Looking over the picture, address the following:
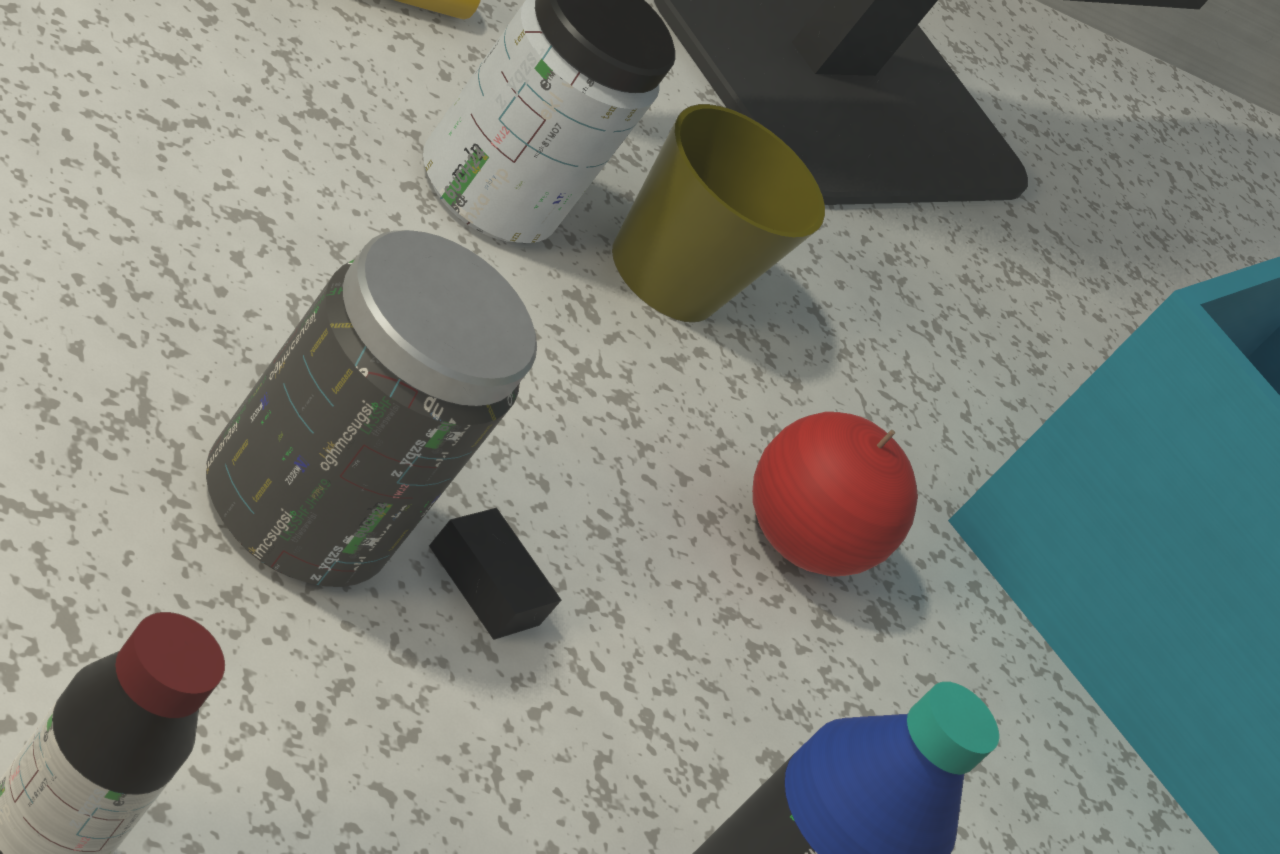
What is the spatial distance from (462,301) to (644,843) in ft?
0.73

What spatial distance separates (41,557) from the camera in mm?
949

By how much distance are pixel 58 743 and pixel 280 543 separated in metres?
0.20

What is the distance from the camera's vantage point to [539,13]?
1176 millimetres

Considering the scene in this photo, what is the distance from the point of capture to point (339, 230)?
1.17 m

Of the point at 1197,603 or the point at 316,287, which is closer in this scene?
the point at 316,287

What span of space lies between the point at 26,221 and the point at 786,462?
340mm

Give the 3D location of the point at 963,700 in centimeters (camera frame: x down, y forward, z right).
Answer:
(9.5, 92.6, 11.3)

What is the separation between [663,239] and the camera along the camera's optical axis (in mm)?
1244

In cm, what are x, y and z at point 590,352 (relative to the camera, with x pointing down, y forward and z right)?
(-3.4, 121.7, -2.3)

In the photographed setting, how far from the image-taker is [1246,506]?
46.94 inches

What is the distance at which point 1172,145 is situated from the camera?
1.73 metres

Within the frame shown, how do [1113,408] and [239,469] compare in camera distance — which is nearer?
[239,469]

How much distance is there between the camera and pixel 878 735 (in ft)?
3.05

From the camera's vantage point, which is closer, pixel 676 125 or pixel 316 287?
pixel 316 287

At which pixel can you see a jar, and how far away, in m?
[371, 408], 0.950 m

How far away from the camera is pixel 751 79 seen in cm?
144.9

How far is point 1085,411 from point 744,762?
0.26m
